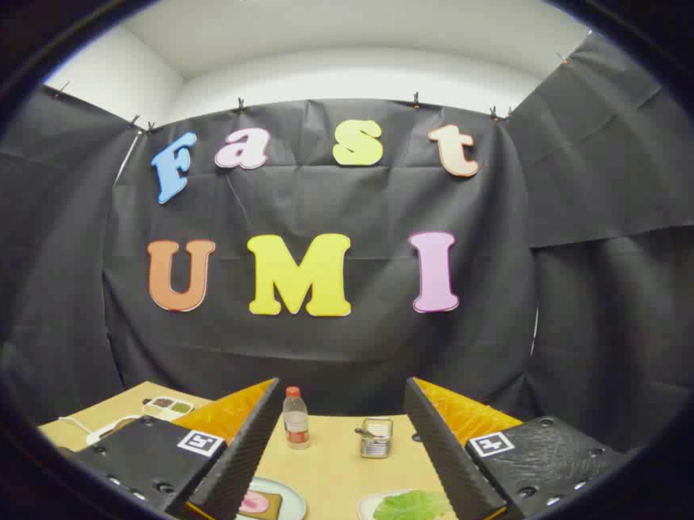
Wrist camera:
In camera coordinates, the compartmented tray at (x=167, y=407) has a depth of 54 cm.
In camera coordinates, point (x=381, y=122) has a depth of 92 cm.
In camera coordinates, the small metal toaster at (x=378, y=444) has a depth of 44 cm.
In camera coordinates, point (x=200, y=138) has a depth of 92 cm.
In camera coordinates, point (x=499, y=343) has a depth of 77 cm.
